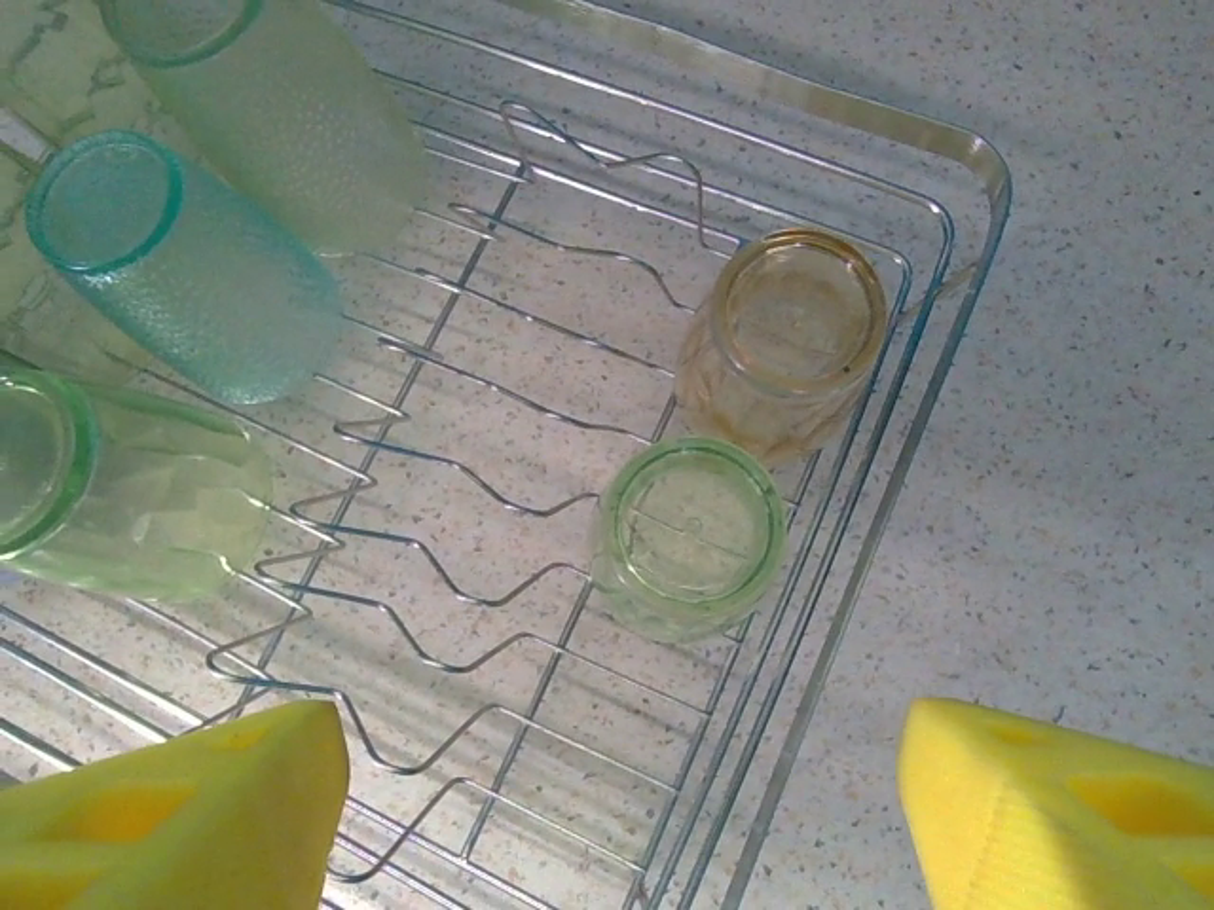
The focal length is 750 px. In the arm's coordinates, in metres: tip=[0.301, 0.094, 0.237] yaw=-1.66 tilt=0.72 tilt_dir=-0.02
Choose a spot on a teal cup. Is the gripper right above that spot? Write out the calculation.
Teal cup: pixel (181, 266)
Going straight down, the gripper lands at: (655, 682)
Error right in the image ≈ -0.151 m
Error up in the image ≈ 0.137 m
Image right, in the arm's axes = (cos(yaw), sin(yaw)) = (cos(-1.66), sin(-1.66)) = (-0.089, -0.996)
Image up, in the arm's axes = (-sin(yaw), cos(yaw)) = (0.996, -0.089)
Move = error right · image right + error up · image up = -0.151 · (-0.089, -0.996) + 0.137 · (0.996, -0.089) = (0.150, 0.138) m
Goal = tip + move = (0.301, 0.094) + (0.150, 0.138) = (0.451, 0.232) m
Distance to move = √(0.150² + 0.138²) = 0.204 m
Lined up (within 0.02 m)? 0.204 ≥ 0.02, so no
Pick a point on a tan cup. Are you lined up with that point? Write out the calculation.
Tan cup: pixel (788, 342)
Going straight down, the gripper lands at: (655, 682)
Error right in the image ≈ 0.046 m
Error up in the image ≈ 0.105 m
Image right, in the arm's axes = (cos(yaw), sin(yaw)) = (cos(-1.66), sin(-1.66)) = (-0.089, -0.996)
Image up, in the arm's axes = (-sin(yaw), cos(yaw)) = (0.996, -0.089)
Move = error right · image right + error up · image up = 0.046 · (-0.089, -0.996) + 0.105 · (0.996, -0.089) = (0.100, -0.055) m
Goal = tip + move = (0.301, 0.094) + (0.100, -0.055) = (0.401, 0.039) m
Distance to move = √(0.100² + (-0.055)²) = 0.114 m
Lined up (within 0.02 m)? 0.114 ≥ 0.02, so no
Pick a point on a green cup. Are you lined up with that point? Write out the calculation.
Green cup: pixel (687, 531)
Going straight down, the gripper lands at: (655, 682)
Error right in the image ≈ 0.013 m
Error up in the image ≈ 0.046 m
Image right, in the arm's axes = (cos(yaw), sin(yaw)) = (cos(-1.66), sin(-1.66)) = (-0.089, -0.996)
Image up, in the arm's axes = (-sin(yaw), cos(yaw)) = (0.996, -0.089)
Move = error right · image right + error up · image up = 0.013 · (-0.089, -0.996) + 0.046 · (0.996, -0.089) = (0.045, -0.017) m
Goal = tip + move = (0.301, 0.094) + (0.045, -0.017) = (0.346, 0.077) m
Distance to move = √(0.045² + (-0.017)²) = 0.048 m
Lined up (within 0.02 m)? 0.048 ≥ 0.02, so no
